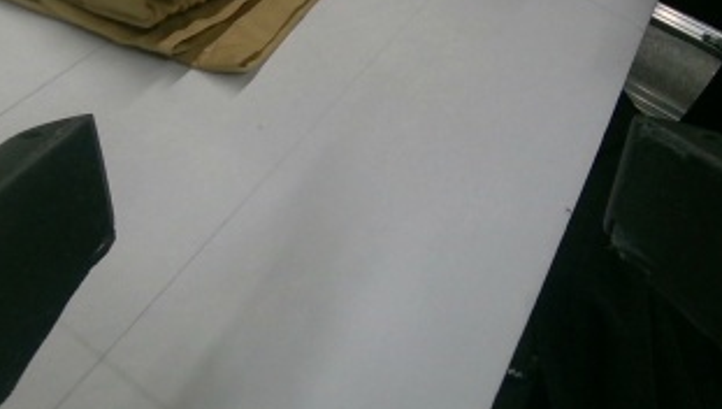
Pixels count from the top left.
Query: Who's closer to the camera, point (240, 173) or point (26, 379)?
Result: Point (26, 379).
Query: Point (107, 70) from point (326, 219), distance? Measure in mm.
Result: 108 mm.
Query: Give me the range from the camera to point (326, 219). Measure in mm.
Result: 188 mm.
